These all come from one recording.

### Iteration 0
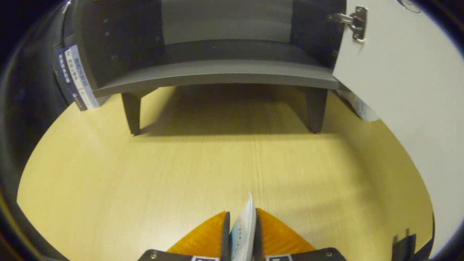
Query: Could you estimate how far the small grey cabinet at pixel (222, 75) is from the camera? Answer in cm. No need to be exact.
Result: 18 cm.
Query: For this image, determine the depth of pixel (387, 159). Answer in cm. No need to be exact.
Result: 22 cm.
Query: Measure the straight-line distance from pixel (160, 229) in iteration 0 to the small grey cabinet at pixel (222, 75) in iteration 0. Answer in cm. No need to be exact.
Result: 22 cm.
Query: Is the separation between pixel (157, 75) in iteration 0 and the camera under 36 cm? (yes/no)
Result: Yes.

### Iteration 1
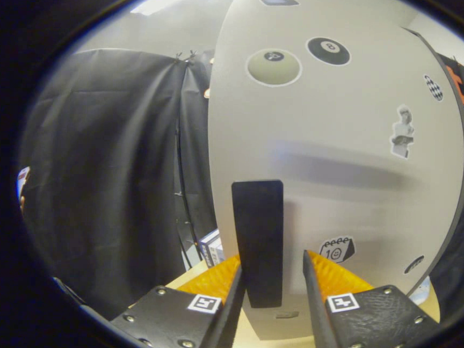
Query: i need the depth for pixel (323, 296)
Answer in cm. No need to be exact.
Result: 6 cm.
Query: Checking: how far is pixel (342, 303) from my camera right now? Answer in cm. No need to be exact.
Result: 5 cm.
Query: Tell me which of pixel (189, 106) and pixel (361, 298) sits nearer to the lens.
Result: Pixel (361, 298).
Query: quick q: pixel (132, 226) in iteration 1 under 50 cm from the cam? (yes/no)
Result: No.
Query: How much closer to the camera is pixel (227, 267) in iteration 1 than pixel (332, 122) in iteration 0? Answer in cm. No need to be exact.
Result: 19 cm.
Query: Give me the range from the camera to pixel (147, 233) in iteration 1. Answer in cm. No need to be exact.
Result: 74 cm.
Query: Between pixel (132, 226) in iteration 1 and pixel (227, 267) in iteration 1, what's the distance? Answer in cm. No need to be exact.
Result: 75 cm.
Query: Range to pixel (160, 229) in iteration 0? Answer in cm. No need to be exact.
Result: 16 cm.
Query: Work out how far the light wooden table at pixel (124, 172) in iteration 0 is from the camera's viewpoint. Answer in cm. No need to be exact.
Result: 22 cm.
